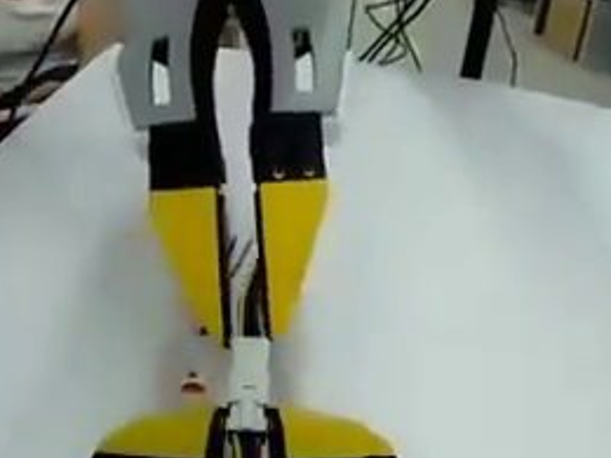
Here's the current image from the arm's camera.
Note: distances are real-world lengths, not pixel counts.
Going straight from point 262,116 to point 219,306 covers 2.4 in.
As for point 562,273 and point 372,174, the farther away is point 372,174.
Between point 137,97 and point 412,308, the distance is 6.4 in.
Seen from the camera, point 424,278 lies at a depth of 10.3 in.
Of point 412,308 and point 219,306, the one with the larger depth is point 412,308.
